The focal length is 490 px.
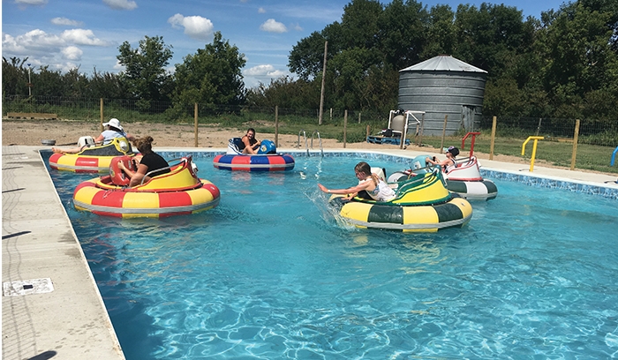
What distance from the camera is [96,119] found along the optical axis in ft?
81.4

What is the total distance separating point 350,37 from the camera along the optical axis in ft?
163

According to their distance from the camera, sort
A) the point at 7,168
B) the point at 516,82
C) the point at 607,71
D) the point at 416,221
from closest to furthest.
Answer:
the point at 416,221 → the point at 7,168 → the point at 607,71 → the point at 516,82

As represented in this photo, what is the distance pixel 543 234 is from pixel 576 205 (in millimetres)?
3254

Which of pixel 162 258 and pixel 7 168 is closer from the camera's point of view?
pixel 162 258

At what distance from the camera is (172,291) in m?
5.20

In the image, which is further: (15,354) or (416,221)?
(416,221)

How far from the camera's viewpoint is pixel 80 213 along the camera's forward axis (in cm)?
799

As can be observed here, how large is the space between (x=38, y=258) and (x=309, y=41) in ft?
173

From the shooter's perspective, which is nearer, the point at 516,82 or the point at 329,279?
the point at 329,279

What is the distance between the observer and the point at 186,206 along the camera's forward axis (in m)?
7.94

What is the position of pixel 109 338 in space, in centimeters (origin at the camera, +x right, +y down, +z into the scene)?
(-129, 103, 321)

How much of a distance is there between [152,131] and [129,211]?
1570 cm

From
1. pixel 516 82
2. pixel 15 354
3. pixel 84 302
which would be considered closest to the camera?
pixel 15 354

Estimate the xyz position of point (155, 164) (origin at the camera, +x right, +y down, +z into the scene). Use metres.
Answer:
(-2.50, -0.25, 8.09)

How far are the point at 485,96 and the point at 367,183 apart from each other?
1084 inches

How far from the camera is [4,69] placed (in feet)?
104

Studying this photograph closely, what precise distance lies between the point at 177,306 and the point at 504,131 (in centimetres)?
2597

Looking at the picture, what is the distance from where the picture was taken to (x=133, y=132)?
71.1 feet

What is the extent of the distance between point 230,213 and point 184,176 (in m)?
1.04

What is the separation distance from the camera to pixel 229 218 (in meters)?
8.31

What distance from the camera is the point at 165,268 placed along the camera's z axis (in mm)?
5824

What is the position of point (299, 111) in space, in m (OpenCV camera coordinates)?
(-0.66, -4.84, 34.97)
